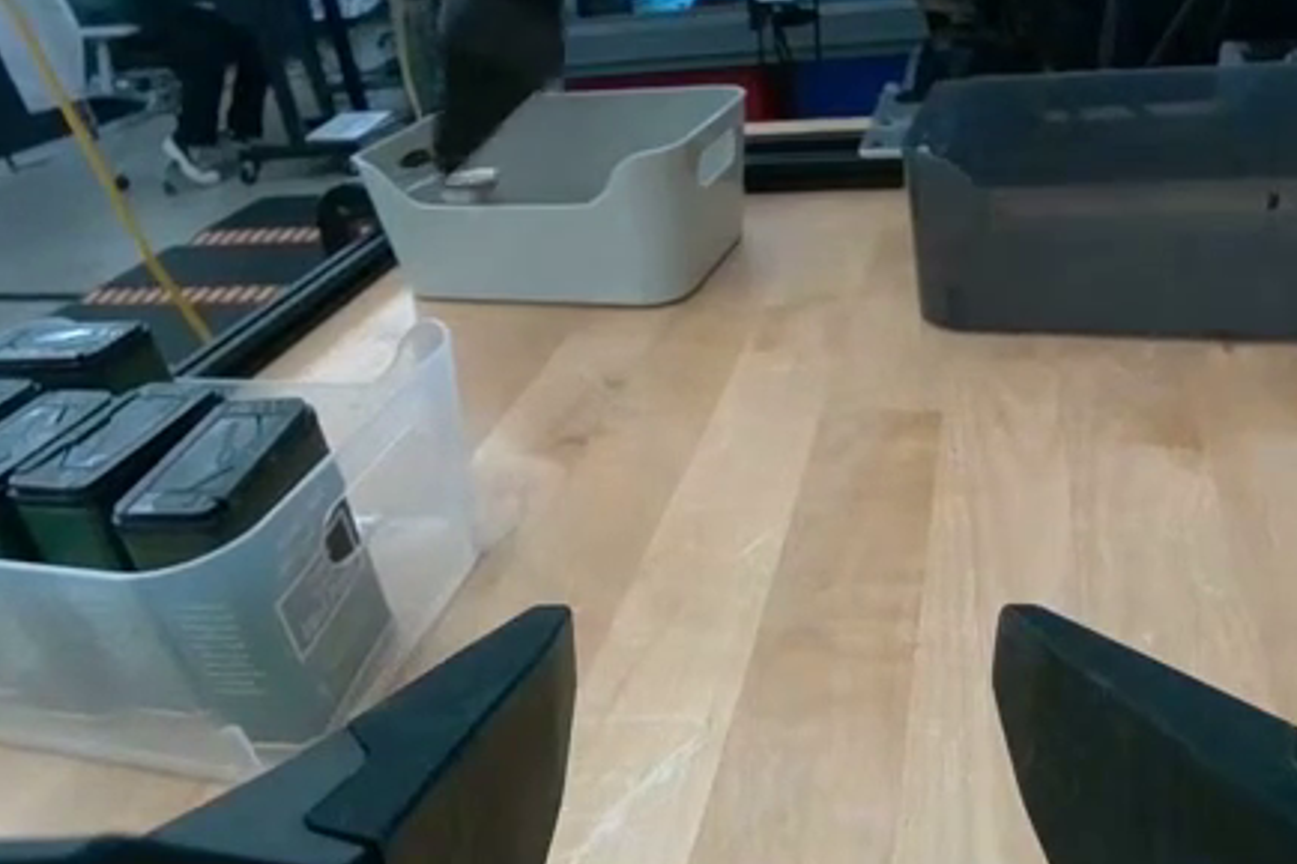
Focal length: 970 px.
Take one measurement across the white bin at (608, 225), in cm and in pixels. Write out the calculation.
True span ≈ 20.3 cm
Edges: (372, 195), (742, 195)
Span in pixels = 742 - 372 = 370 px
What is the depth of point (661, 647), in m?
0.298
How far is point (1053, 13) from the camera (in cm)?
57.7
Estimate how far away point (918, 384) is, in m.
0.411
